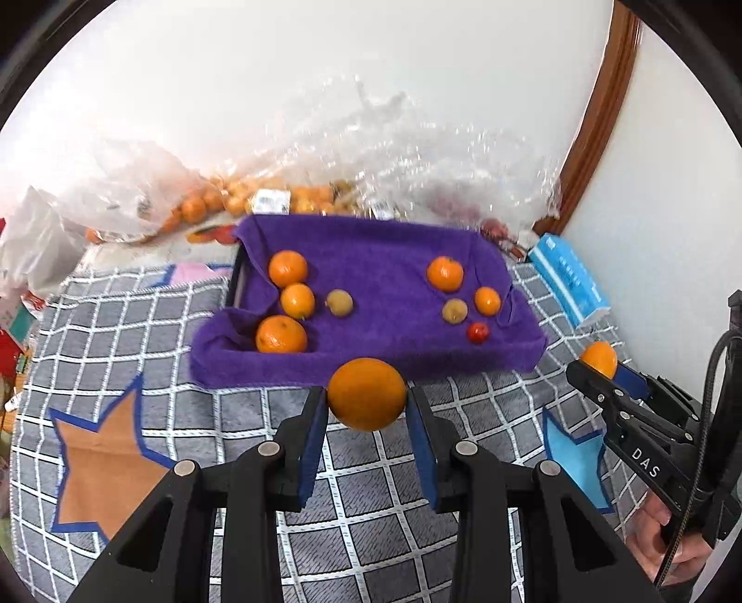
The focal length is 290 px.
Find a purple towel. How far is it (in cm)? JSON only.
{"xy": [384, 288], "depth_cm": 32.0}
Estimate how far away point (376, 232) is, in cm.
35.9
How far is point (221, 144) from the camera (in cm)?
34.5
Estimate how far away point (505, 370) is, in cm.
27.8
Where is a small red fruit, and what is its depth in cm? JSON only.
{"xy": [477, 332], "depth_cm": 28.5}
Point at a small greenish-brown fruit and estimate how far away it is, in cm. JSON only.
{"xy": [339, 302], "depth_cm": 26.9}
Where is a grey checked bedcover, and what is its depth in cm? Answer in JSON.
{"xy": [138, 324], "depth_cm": 22.3}
